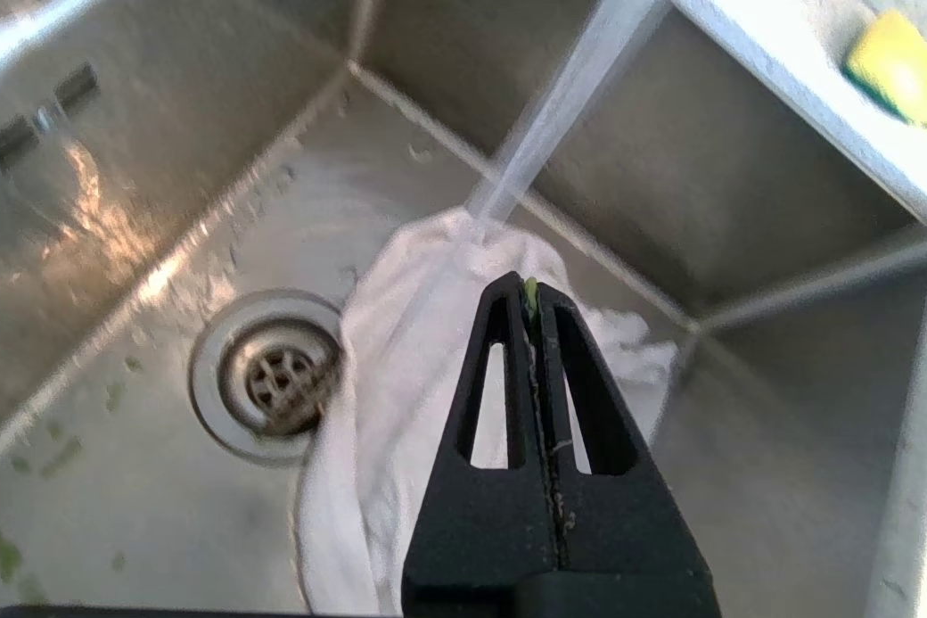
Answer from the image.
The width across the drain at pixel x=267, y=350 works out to 0.102 meters.
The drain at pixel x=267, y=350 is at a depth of 0.424 meters.
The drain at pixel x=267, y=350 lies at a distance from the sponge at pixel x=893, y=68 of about 0.449 meters.
